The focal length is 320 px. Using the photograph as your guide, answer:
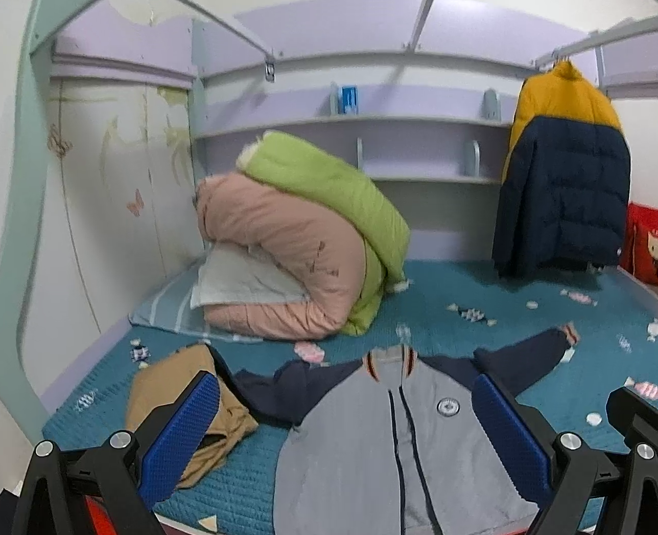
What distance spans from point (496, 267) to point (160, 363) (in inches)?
44.18

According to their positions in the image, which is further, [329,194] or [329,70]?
[329,70]

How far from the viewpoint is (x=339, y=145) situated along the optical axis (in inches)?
48.08

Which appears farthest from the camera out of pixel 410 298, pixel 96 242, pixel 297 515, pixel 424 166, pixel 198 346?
pixel 424 166

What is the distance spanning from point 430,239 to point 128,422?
1.299 metres

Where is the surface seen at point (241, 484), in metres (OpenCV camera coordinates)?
(-0.163, 0.384, 0.449)

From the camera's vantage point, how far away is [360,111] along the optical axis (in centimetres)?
119.4

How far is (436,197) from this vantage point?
1.281 meters

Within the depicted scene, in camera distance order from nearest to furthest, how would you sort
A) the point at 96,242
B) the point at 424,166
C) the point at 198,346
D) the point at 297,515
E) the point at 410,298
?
the point at 297,515 < the point at 198,346 < the point at 96,242 < the point at 410,298 < the point at 424,166

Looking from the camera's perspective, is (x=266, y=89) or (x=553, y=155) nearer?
(x=553, y=155)

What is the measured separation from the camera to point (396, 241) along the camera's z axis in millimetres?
995

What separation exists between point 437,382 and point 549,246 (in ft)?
2.305

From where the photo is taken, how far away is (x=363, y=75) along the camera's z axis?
114.5 cm

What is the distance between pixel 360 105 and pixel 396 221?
1.811ft

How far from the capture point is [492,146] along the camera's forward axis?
3.613ft

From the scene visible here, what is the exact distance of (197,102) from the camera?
4.020 ft

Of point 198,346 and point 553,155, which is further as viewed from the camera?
point 553,155

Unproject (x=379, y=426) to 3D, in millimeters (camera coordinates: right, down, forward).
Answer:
(98, 319, 568)

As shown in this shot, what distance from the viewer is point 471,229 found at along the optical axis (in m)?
1.301

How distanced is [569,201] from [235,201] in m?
1.119

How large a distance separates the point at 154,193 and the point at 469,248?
135.4 cm

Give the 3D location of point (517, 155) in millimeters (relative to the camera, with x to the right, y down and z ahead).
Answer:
(604, -376, 841)

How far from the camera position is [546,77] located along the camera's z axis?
75.5 cm
